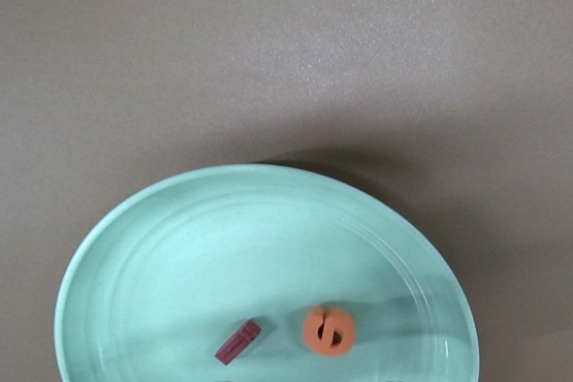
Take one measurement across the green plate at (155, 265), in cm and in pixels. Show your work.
Physical span: about 18.8 cm
Opposite edges: (54, 328), (475, 328)
Apparent span = 475 - 54 = 421 px
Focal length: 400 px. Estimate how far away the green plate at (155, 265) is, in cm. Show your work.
Distance = focal length * physical span / apparent span = 400 * 18.8 / 421 = 17.9 cm
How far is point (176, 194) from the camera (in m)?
0.16
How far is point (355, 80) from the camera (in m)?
0.17
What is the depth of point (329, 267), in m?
0.19
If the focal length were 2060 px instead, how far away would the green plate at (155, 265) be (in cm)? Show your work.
Distance = focal length * physical span / apparent span = 2060 * 18.8 / 421 = 92.0 cm
